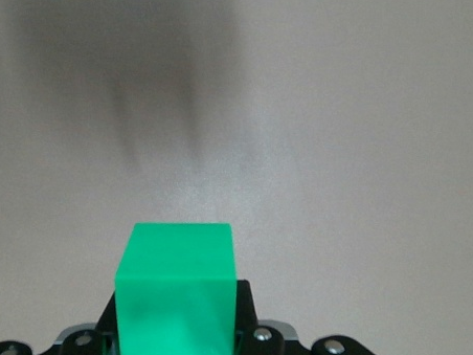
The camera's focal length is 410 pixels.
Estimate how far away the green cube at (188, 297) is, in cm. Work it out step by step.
True size ≈ 3.4 cm
Endpoints: (115, 297), (235, 297)
Apparent size = 235 - 115 = 120 px
Distance from the camera = focal length × true size / apparent size = 410 × 3.4 / 120 = 11.6 cm
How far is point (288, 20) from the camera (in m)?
0.27
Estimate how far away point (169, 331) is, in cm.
11.4
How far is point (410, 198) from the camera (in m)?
0.29
